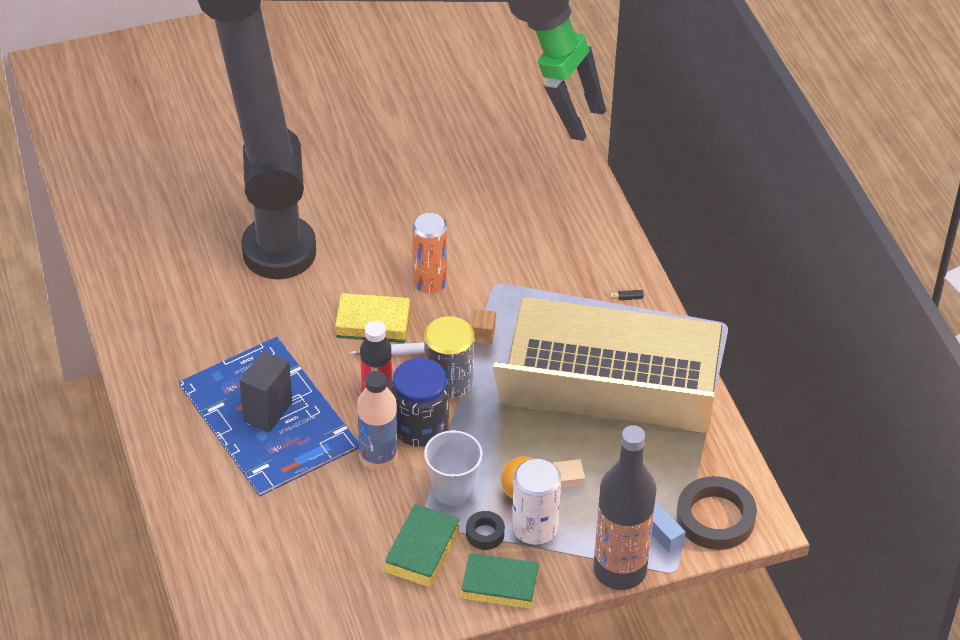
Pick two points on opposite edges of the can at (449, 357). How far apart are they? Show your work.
Physical size: about 9.8 cm
Opposite edges: (449, 316), (449, 382)
Size in pixels = 382 - 316 = 66 px
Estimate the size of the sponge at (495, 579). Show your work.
Physical size: about 9.9 cm
Opposite edges: (464, 575), (535, 585)
Size in pixels = sqrt((535 - 464)^2 + (585 - 575)^2) = 72 px
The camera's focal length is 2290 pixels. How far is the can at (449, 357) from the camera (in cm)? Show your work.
Distance from the camera = focal length * physical size / size in pixels = 2290 * 9.8 / 66 = 340.0 cm
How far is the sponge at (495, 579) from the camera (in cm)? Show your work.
Distance from the camera = focal length * physical size / size in pixels = 2290 * 9.9 / 72 = 314.9 cm
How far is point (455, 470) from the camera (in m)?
3.33
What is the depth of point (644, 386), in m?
3.22
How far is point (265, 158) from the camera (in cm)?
342.8
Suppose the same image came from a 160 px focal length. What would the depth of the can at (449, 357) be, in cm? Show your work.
Distance from the camera = focal length * physical size / size in pixels = 160 * 9.8 / 66 = 23.8 cm
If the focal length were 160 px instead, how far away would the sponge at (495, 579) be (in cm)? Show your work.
Distance from the camera = focal length * physical size / size in pixels = 160 * 9.9 / 72 = 22.0 cm
